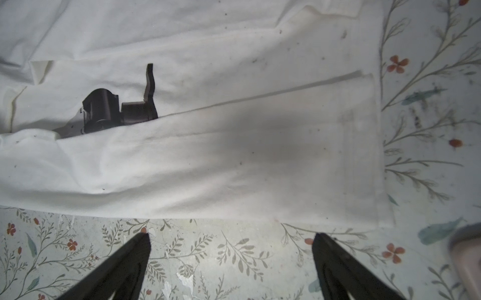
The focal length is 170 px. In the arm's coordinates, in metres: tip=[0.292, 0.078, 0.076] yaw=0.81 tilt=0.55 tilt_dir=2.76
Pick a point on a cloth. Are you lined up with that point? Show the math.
Cloth: at (231, 156)
Going straight down, the gripper lands at: (245, 207)
Error right in the picture ~ -0.013 m
Error up in the picture ~ 0.044 m
Picture right, in the arm's axes = (cos(yaw), sin(yaw)) = (cos(0.81), sin(0.81)) = (0.689, 0.724)
Picture up, in the arm's axes = (-sin(yaw), cos(yaw)) = (-0.724, 0.689)
Move = error right * picture right + error up * picture up = -0.013 * (0.689, 0.724) + 0.044 * (-0.724, 0.689) = (-0.041, 0.021) m
New position = tip + move = (0.292, 0.078) + (-0.041, 0.021) = (0.251, 0.099) m
Distance to move = sqrt((-0.041)**2 + 0.021**2) = 0.046 m
Lined up (within 0.02 m)? 0.046 >= 0.02, so no
